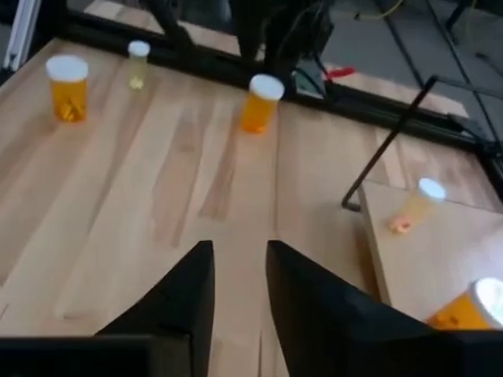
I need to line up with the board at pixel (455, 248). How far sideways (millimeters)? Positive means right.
+244

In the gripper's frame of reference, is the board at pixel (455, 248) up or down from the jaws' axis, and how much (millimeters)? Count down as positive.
+127

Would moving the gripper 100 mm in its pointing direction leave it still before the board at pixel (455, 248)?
yes

